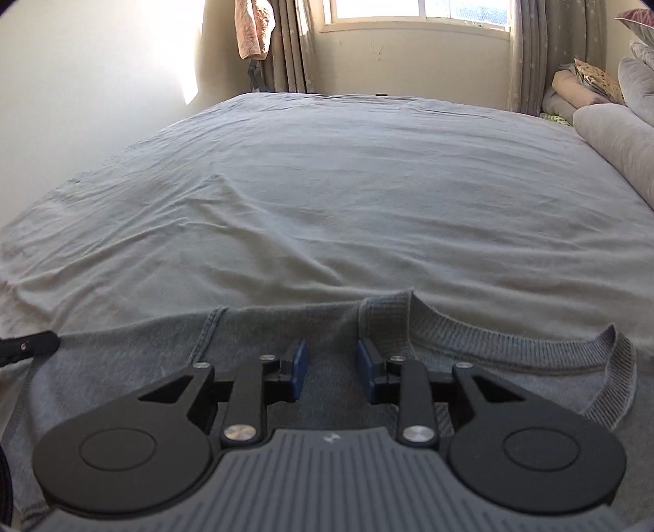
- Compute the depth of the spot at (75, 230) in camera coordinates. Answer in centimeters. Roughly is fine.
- 35 cm
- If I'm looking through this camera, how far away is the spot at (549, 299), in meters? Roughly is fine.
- 0.19 m
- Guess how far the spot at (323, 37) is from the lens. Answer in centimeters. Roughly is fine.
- 176 cm
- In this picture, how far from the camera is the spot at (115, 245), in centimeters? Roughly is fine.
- 29 cm
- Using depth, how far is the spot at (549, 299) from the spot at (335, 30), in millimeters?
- 2347 mm
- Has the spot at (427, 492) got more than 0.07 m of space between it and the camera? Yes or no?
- no
